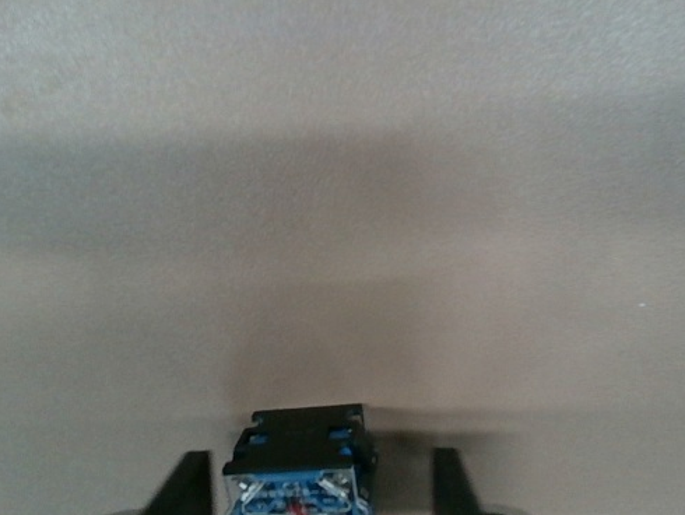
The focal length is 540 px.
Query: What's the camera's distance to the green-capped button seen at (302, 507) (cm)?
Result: It's about 13.1 cm away.
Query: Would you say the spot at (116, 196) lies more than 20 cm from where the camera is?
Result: Nope.
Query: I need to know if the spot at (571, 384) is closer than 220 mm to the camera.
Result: Yep.
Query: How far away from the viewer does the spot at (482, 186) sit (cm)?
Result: That's 13.1 cm.
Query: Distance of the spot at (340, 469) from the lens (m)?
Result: It's 0.128 m away.
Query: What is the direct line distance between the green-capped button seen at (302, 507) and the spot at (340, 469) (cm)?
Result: I get 1.4 cm.
